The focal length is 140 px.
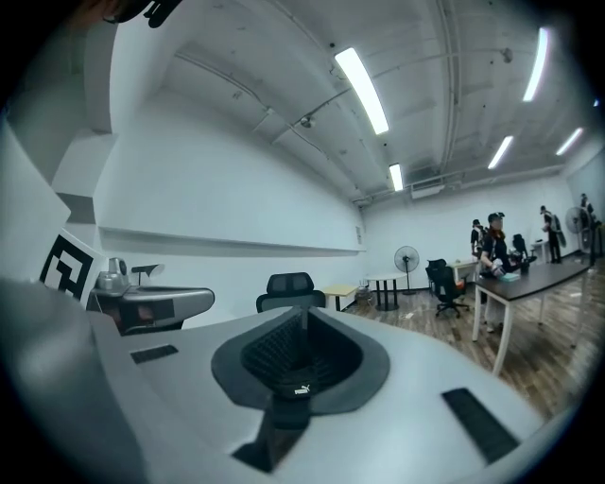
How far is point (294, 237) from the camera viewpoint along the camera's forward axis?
6.345 feet

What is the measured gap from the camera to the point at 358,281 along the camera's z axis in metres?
3.622

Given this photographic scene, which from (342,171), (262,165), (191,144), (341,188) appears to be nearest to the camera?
(191,144)

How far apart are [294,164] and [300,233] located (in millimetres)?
1189

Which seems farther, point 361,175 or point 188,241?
point 361,175

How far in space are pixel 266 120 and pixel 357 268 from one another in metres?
3.771

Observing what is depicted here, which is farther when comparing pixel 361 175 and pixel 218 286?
pixel 361 175

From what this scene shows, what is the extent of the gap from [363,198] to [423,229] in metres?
1.978

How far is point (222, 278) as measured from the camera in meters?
1.246

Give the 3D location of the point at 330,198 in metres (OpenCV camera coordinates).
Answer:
(0.567, -0.887, 3.006)

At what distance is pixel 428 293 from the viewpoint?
2859 millimetres

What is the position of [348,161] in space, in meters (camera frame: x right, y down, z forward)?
(0.920, -1.624, 2.702)

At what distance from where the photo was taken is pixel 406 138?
204.0cm

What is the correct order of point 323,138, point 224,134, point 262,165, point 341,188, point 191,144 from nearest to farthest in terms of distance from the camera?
point 191,144
point 224,134
point 262,165
point 323,138
point 341,188

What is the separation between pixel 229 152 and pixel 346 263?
3.031m

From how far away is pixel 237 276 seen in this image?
4.481 ft

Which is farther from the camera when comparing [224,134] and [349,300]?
[349,300]

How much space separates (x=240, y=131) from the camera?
4.916ft

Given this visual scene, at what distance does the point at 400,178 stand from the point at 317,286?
2675 millimetres

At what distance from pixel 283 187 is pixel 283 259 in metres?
0.998

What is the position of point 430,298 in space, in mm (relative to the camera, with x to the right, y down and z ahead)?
(2948, 1387, 2549)

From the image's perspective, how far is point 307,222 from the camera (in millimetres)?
2226

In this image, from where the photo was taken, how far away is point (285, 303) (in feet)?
3.262
